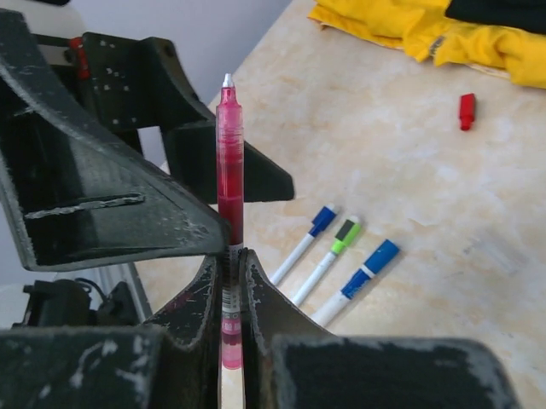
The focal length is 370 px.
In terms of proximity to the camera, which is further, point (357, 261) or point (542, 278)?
point (357, 261)

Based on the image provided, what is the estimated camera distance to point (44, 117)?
122 mm

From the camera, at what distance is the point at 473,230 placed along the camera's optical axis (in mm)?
308

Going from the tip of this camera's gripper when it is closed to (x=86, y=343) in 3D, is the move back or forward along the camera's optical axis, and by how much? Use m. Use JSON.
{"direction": "back", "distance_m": 0.116}

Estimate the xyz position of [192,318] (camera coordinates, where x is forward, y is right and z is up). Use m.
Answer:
(0.079, -0.018, -0.025)

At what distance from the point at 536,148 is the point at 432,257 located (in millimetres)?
118

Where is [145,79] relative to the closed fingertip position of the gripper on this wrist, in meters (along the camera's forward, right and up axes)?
(0.059, -0.058, 0.094)

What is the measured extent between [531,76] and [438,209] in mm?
125

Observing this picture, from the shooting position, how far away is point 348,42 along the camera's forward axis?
50.7cm

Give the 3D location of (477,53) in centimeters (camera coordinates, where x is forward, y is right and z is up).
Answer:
(34.5, 18.3, 13.6)

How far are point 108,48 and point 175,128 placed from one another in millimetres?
53

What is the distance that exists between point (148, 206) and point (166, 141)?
0.307ft

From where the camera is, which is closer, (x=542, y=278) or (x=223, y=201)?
(x=223, y=201)

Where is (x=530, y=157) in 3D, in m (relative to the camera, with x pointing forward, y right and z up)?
(0.308, 0.204, 0.038)

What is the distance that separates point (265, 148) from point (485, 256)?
0.994 ft

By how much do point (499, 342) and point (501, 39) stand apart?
0.808 ft

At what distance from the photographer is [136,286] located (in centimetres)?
54.4

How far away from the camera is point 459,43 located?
0.362 m

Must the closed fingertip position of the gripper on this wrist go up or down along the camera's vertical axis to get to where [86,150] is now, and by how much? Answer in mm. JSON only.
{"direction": "up", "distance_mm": 42}

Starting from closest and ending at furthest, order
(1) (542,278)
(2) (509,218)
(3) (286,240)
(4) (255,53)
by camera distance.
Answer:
(1) (542,278)
(2) (509,218)
(3) (286,240)
(4) (255,53)

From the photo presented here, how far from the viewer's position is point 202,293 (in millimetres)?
95

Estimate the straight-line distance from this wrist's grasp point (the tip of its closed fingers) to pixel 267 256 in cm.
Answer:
27.8

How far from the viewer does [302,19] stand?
23.72 inches

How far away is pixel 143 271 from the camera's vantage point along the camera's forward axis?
56.1 cm

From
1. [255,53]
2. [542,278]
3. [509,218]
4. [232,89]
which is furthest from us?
[255,53]

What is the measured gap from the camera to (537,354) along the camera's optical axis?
0.251 m

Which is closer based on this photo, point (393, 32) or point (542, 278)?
point (542, 278)
